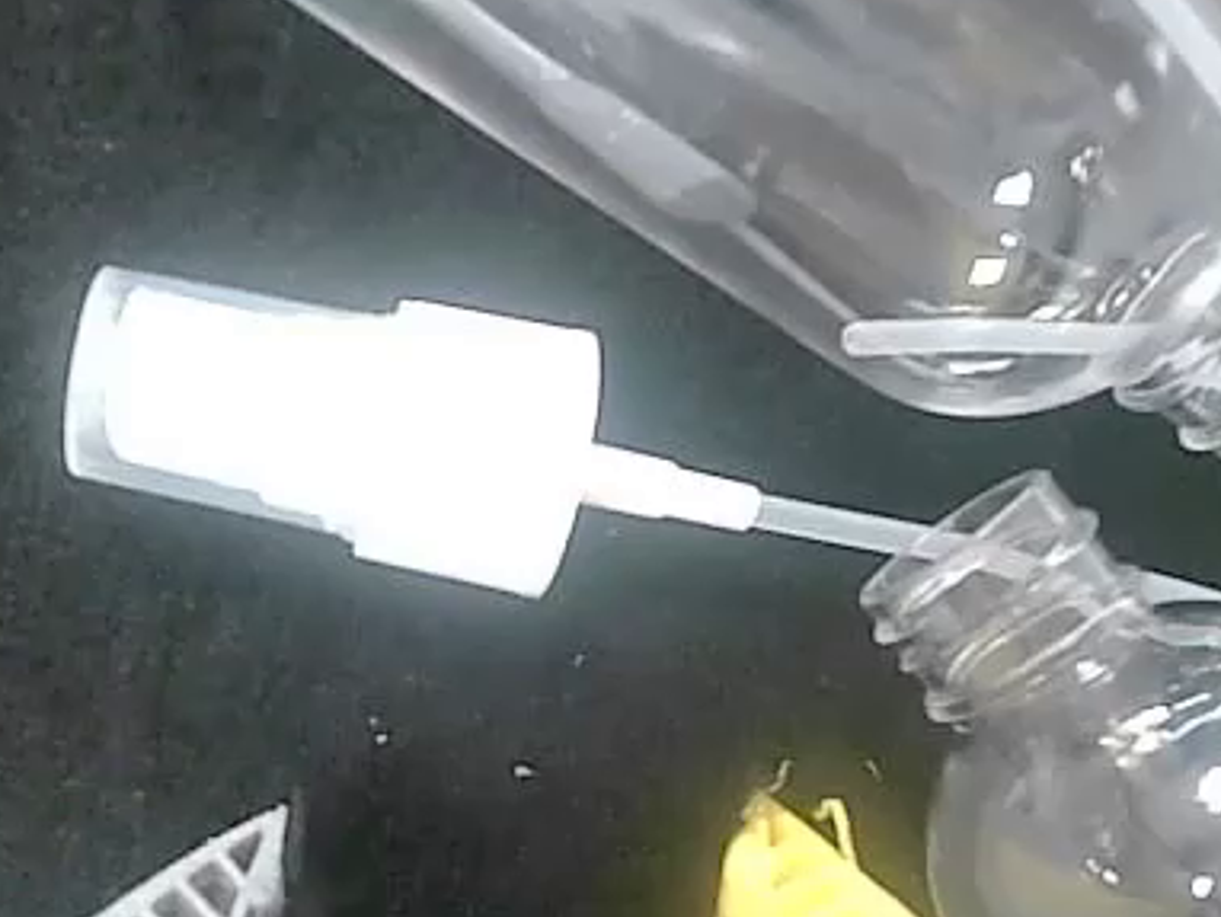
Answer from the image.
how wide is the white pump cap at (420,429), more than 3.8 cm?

No.

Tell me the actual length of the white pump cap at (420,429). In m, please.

~0.050 m.

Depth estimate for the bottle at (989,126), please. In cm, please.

~12.8 cm.

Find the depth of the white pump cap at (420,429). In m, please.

~0.138 m.

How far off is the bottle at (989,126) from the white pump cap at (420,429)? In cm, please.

~5.7 cm.

